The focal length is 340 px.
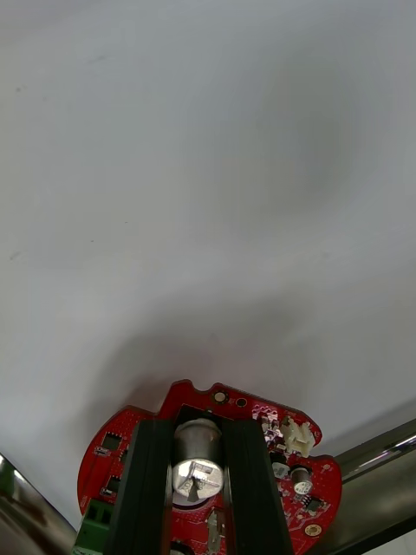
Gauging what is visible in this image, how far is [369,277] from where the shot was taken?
0.407 ft

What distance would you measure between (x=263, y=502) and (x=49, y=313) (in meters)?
0.079

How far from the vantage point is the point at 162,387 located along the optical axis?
125 millimetres

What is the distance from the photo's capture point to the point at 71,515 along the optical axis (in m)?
0.141

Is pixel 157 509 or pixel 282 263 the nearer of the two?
pixel 157 509

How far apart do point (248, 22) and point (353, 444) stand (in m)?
0.172

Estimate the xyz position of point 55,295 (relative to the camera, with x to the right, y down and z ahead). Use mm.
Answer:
(-44, 8, 105)

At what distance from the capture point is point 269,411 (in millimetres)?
113

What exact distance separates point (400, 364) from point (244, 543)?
11.0 cm

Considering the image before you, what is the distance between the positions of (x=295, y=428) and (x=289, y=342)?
0.030 metres

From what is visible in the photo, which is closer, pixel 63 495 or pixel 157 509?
pixel 157 509

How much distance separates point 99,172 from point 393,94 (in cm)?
9.1

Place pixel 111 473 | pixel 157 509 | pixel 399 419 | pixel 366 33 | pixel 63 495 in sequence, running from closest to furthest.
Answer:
1. pixel 157 509
2. pixel 366 33
3. pixel 111 473
4. pixel 63 495
5. pixel 399 419

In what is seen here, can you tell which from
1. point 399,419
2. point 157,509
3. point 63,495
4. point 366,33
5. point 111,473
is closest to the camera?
point 157,509

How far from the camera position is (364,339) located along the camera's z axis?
0.135 m

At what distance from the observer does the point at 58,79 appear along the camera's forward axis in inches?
3.35

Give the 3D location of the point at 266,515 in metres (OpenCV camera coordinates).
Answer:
(0.014, 0.053, 0.072)

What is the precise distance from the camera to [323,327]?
0.422ft

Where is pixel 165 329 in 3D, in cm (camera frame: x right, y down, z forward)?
(-1.2, 2.0, 11.6)

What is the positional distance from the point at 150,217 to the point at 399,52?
0.286 ft

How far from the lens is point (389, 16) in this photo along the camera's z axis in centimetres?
9.4

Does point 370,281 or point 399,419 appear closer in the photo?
point 370,281

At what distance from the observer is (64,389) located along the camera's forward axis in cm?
11.8
